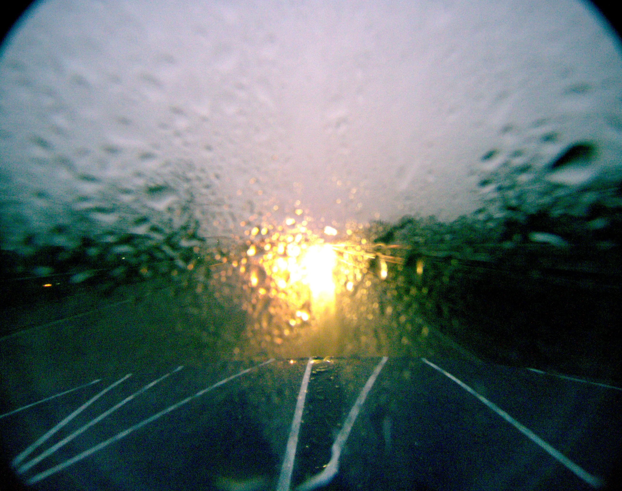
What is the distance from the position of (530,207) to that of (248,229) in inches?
2236

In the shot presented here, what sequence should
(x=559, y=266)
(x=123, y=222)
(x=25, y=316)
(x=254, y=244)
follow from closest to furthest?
(x=559, y=266) → (x=25, y=316) → (x=123, y=222) → (x=254, y=244)

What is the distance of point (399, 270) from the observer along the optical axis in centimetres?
1142

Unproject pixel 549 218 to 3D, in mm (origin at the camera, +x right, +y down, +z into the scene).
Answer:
(26017, -3228, 23957)

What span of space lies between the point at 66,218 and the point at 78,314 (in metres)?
16.7

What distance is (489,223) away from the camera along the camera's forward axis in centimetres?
2774

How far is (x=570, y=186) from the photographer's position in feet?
62.0

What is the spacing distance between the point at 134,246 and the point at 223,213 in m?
9.44

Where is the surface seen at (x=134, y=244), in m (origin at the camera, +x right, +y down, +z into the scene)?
(-14.94, -0.27, 18.33)

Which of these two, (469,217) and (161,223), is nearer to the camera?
(161,223)

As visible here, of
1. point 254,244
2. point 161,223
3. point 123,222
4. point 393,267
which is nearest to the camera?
point 393,267

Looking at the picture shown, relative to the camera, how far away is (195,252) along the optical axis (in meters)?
22.2

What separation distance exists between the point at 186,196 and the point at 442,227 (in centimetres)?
5758

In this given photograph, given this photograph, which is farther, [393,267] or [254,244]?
[254,244]

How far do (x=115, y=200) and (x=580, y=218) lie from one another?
44.2m

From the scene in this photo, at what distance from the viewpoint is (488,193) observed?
24057mm

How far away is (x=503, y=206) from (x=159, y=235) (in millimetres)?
37609

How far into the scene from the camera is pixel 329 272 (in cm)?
1283

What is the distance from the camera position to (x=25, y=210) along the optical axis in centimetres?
1366

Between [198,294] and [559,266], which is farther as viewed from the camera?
[198,294]

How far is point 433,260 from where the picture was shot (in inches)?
327

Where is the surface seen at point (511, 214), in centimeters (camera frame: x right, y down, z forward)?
(2119, -352, 2316)

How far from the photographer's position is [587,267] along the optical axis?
123 inches
